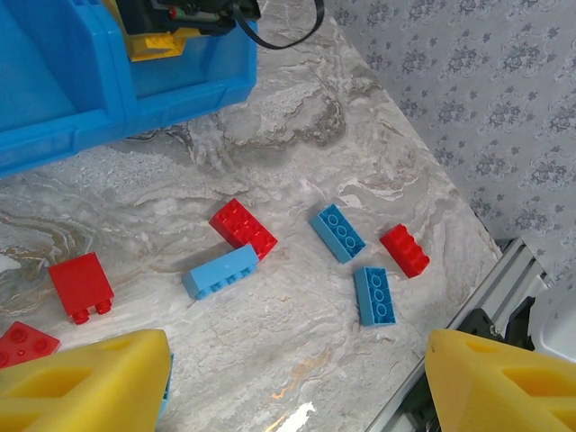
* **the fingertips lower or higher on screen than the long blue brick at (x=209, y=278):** lower
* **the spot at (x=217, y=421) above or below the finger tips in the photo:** below
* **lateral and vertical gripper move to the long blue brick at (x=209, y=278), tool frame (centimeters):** left by 7.4, down by 10.5
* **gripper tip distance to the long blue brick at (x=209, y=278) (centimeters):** 21.9
